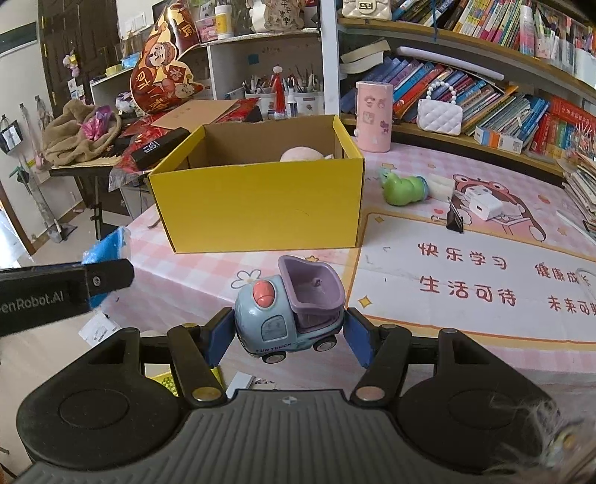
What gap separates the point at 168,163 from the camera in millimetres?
326

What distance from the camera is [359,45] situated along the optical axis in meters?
0.623

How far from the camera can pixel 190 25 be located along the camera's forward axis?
682mm

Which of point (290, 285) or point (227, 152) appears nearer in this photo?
point (290, 285)

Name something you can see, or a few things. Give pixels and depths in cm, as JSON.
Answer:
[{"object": "yellow box", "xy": [261, 208], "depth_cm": 30.9}, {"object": "hard plastic toy truck", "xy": [290, 309], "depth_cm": 11.3}, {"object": "desk", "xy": [409, 231], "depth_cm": 36.7}]

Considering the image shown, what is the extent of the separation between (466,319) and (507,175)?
52.3 centimetres

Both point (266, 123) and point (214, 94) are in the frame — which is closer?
point (266, 123)

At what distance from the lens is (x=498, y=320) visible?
23.7 centimetres

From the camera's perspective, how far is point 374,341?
9.3 cm

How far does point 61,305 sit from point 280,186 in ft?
0.780

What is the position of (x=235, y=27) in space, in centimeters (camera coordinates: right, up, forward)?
(-17.1, 71.8, 68.6)

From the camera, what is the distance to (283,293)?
0.116 meters

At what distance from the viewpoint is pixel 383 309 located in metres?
0.270

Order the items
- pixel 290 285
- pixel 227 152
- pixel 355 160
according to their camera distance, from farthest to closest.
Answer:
1. pixel 227 152
2. pixel 355 160
3. pixel 290 285

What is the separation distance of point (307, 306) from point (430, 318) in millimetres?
206

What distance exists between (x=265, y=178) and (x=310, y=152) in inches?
6.56

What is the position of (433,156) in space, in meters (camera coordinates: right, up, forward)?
(0.354, 0.223, 0.589)

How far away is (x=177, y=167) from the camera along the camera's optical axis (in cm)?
35.4
